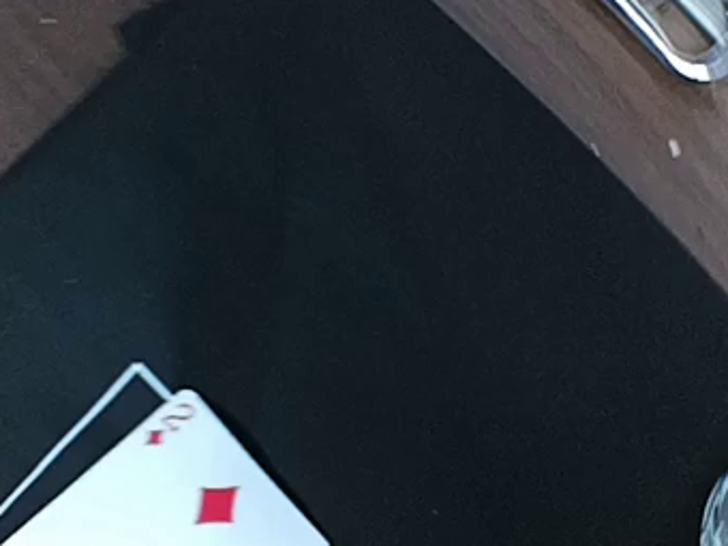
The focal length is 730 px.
Given point (724,294) and point (52,422), return the one closer to the camera.
point (52,422)
What distance is point (579,3) from the camera at, in metres? Leave out the unit.
0.272
Say the depth of point (457,247). I need it in metres. Leave out the unit.
0.224
Report the depth value at point (508,343). I need it in metres. Leave out the unit.
0.219
